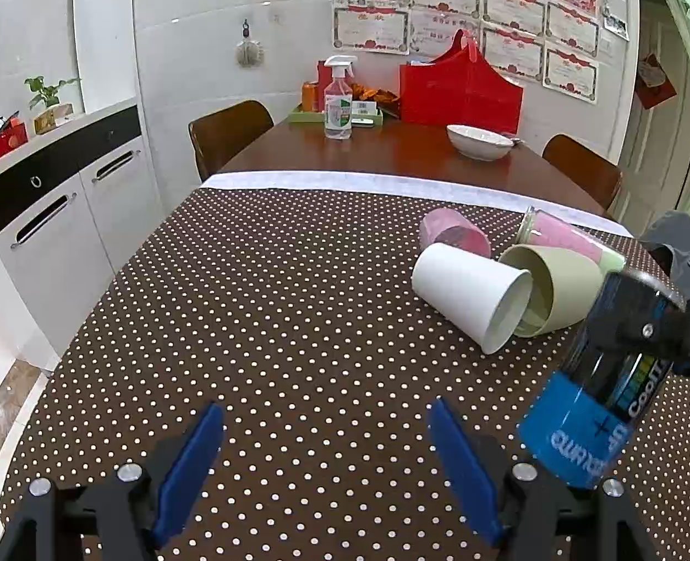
From where the picture was taken, the pink jar near (x=570, y=239) is about 315 millimeters away.
The picture puts the white cabinet near (x=64, y=212) at a depth of 845 millimeters.
From the viewpoint of this photo, the spray bottle near (x=339, y=107) is 754 millimeters away.
From the camera's viewpoint, the farther of the red bag near (x=460, y=91) and the white bowl near (x=479, y=141) is the red bag.
The pink cup near (x=454, y=234) is at a depth of 301 millimeters.
Ranking point (x=430, y=191) and the white cup near (x=471, y=294) by depth, the farther comes out as point (x=430, y=191).
Measured from the camera, point (x=396, y=348) is 266 millimeters away.
The distance from the camera to point (x=516, y=111) is 974 millimeters.
